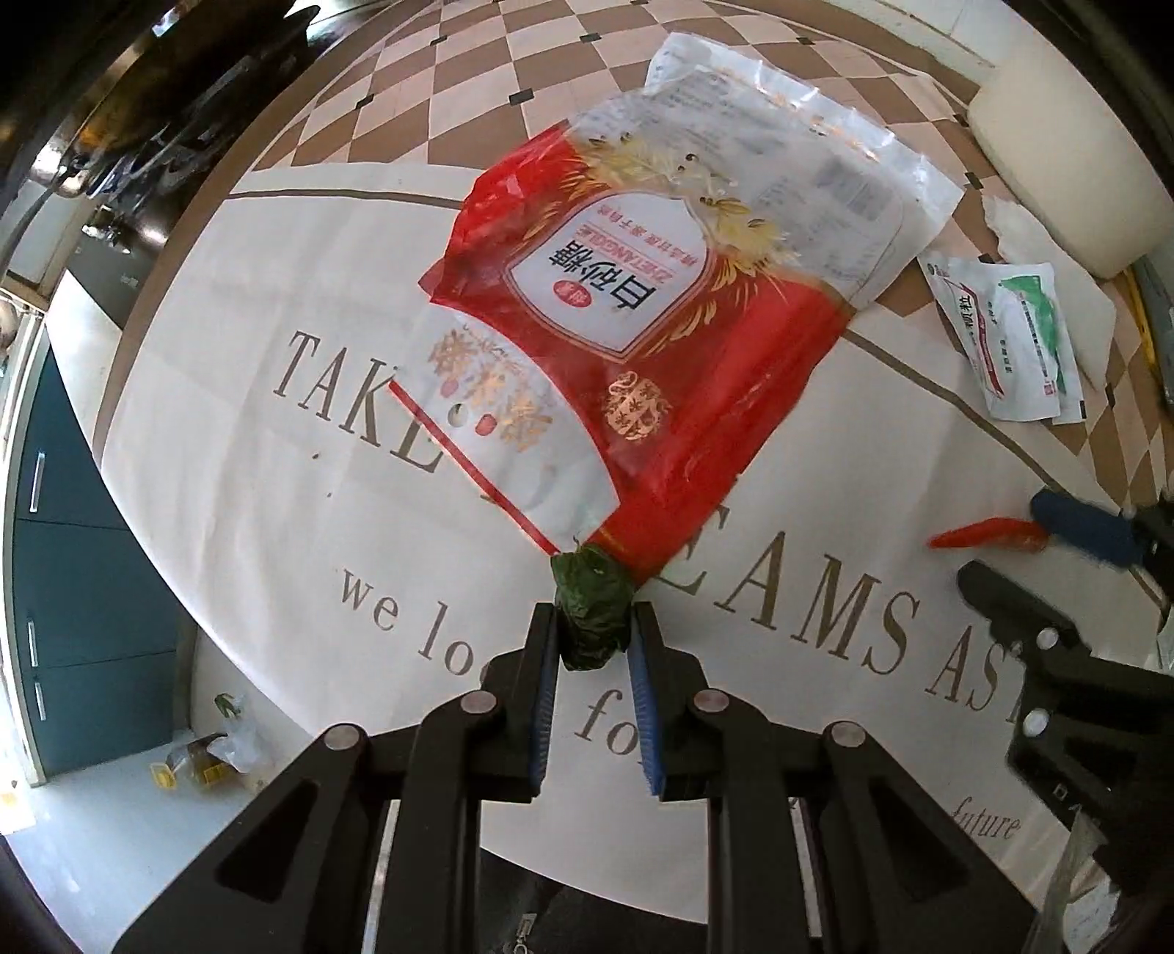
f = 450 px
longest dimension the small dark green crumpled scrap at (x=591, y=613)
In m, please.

0.034 meters

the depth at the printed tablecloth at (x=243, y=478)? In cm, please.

14.5 centimeters

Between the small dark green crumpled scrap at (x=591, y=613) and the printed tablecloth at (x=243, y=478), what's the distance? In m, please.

0.153 meters

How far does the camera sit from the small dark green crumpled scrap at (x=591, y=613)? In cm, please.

11.3 centimeters

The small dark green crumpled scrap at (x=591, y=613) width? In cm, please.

2.0 centimeters

